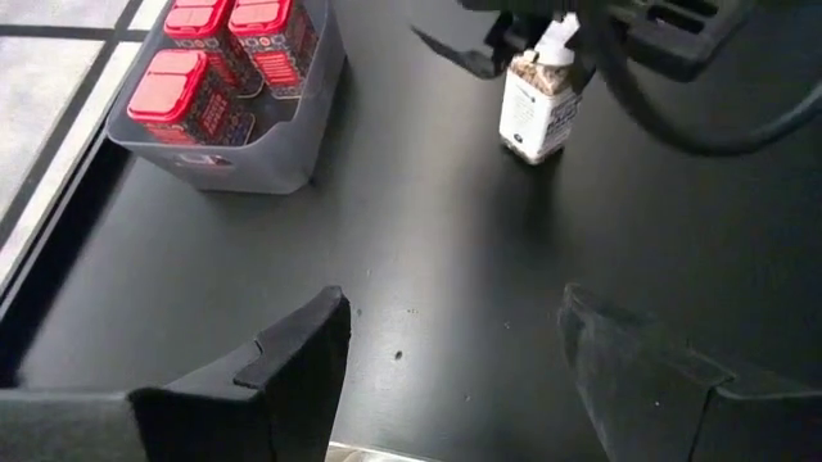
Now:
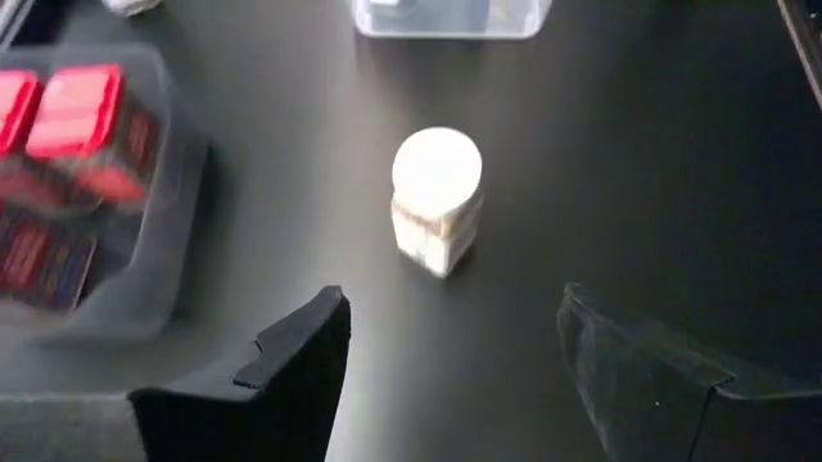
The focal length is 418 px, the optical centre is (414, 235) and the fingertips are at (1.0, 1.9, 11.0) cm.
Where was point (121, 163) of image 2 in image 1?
[287, 49]
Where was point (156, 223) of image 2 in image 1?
[307, 104]
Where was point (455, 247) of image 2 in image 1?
[552, 130]
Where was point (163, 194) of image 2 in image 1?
[313, 86]
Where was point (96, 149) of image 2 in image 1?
[276, 30]
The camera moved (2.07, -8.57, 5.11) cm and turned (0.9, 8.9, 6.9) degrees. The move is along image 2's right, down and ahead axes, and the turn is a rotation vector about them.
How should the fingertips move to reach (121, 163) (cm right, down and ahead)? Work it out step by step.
Same point in image 1: (287, 49)
Lens distortion: small
With the camera's turn undone = (287, 49) rotated by (-0.9, -8.9, -6.9) degrees = (190, 66)
Disparity in y = 66 − 163 = -97 px
Pixels from centre = 66 − 235 = -169 px
Depth = (focal length × move down − pixels from centre × move ahead) ÷ disparity = (418 × (-8.57) − (-169) × 5.11) ÷ (-97) = (-3582.26 − (-863.59)) ÷ (-97) = -2718.67 ÷ (-97) = 28.0 cm
Right of the camera ≈ -19.9 cm
Down from the camera ≈ -4.9 cm
From the fingertips = (right, down, depth) − fingertips = (-19.9, -4.9, 28.0) − (1.0, 1.9, 11.0) = (-20.9, -6.8, 17.0) cm
Between the fingers? no
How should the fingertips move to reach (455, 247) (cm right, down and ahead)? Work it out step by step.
Same point in image 1: (552, 130)
Lens distortion: small
With the camera's turn undone = (552, 130) rotated by (-0.9, -8.9, -6.9) degrees = (470, 129)
Disparity in y = 129 − 247 = -118 px
Pixels from centre = 129 − 235 = -106 px
Depth = (focal length × move down − pixels from centre × move ahead) ÷ disparity = (418 × (-8.57) − (-106) × 5.11) ÷ (-118) = (-3582.26 − (-541.66)) ÷ (-118) = -3040.6 ÷ (-118) = 25.8 cm
Right of the camera = (x − centre x) × depth ÷ focal length = (455 − 414) × 25.8 ÷ 418 = 2.5 cm
Down from the camera = (y − centre y) × depth ÷ focal length = (247 − 235) × 25.8 ÷ 418 = 0.7 cm
From the fingertips = (right, down, depth) − fingertips = (2.5, 0.7, 25.8) − (1.0, 1.9, 11.0) = (1.5, -1.2, 14.8) cm
Between the fingers? no
